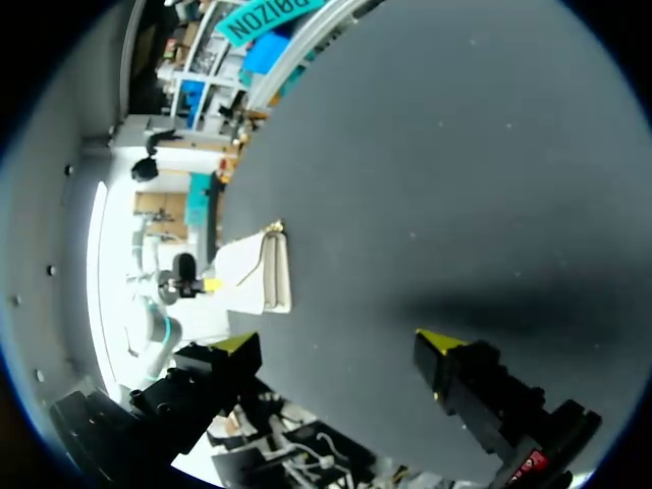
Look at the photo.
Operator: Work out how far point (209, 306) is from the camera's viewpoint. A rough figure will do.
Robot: 100 in
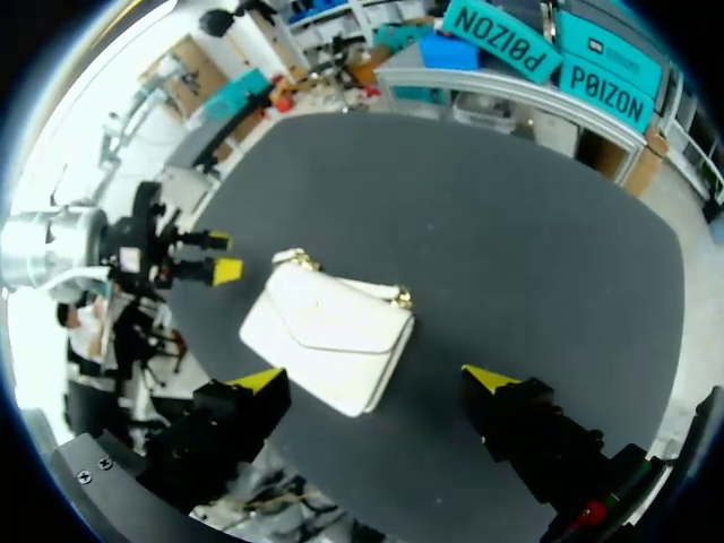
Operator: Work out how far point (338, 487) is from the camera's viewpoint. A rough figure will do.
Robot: 9 in
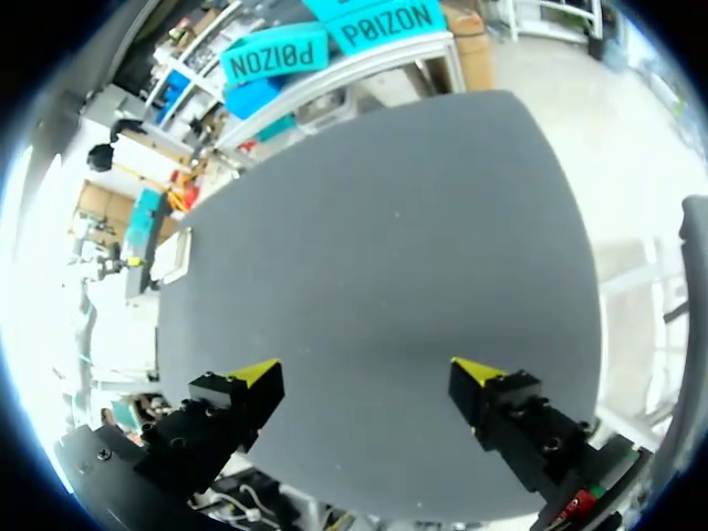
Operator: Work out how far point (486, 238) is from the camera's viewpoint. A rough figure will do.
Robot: 10 in
